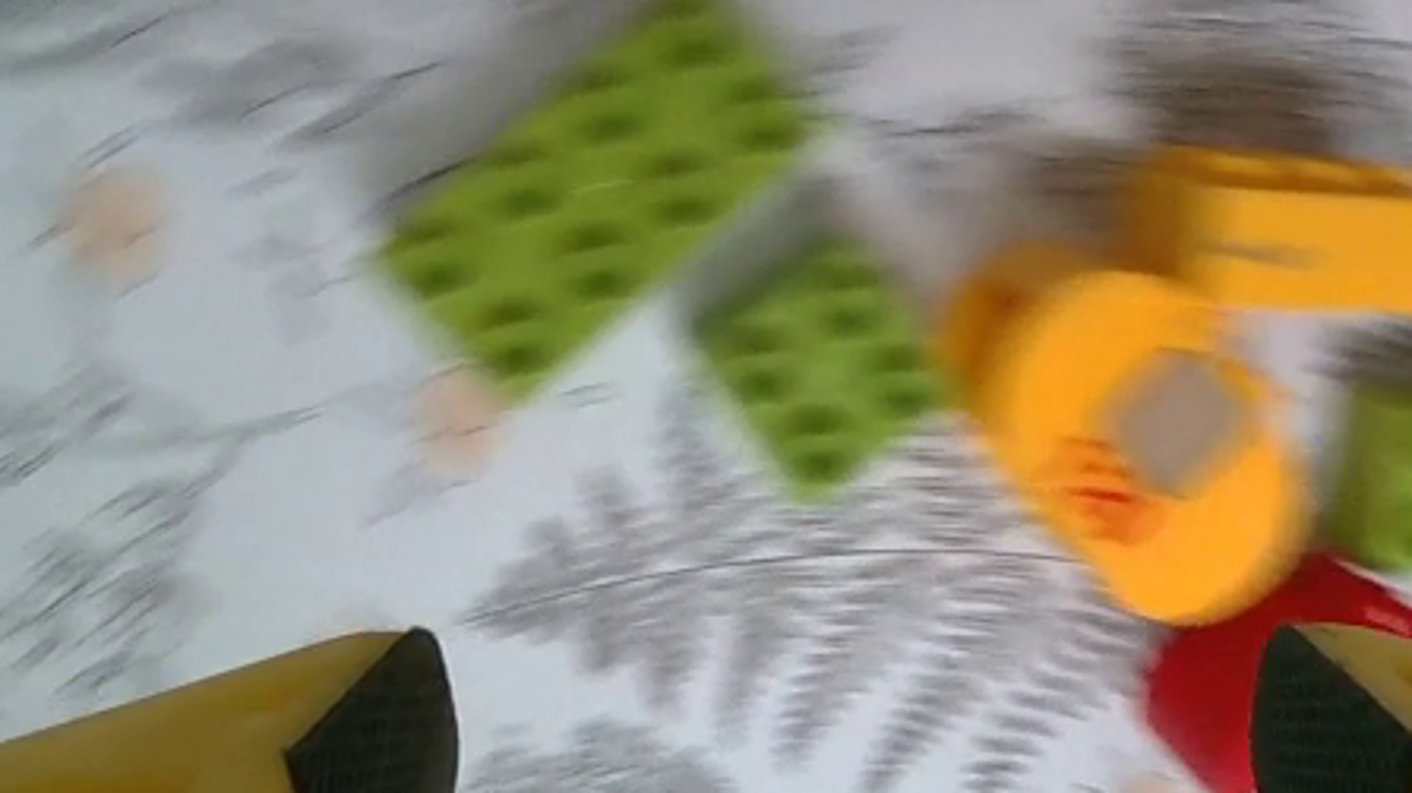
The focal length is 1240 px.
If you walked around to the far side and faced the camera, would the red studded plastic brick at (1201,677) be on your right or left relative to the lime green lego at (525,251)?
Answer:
left
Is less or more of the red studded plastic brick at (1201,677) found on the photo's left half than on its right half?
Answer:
less
